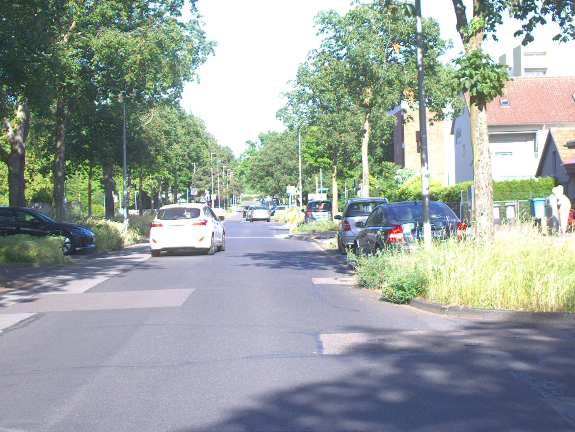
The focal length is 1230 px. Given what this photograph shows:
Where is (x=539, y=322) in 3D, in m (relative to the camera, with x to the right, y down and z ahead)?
(3.01, 1.26, 14.80)

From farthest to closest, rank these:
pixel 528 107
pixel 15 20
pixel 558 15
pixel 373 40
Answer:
pixel 528 107 > pixel 373 40 > pixel 15 20 > pixel 558 15

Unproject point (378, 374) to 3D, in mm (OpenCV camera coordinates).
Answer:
(762, 1306, 10279)

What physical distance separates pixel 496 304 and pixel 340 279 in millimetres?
8548

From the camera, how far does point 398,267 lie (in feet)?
69.2

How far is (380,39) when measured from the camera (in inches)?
1527

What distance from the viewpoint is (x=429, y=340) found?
12757 mm

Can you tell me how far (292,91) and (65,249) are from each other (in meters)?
27.9

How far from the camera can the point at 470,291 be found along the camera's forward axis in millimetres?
16332

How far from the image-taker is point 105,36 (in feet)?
128

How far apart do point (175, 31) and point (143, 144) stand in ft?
62.9

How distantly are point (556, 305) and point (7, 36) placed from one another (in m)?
16.4

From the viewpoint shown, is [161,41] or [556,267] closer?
[556,267]

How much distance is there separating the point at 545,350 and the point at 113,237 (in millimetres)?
29875

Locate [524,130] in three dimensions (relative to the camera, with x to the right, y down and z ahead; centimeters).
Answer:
(1506, -540, 7843)

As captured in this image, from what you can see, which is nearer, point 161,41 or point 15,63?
point 15,63

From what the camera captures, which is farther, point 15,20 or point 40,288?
point 15,20

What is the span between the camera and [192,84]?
44095 mm

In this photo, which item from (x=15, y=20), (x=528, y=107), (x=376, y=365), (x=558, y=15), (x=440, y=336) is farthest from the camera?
(x=528, y=107)

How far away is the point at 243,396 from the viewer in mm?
9144

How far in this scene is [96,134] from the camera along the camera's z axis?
58.6 meters

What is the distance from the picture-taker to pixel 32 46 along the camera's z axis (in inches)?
1250

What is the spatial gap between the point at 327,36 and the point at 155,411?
107 feet
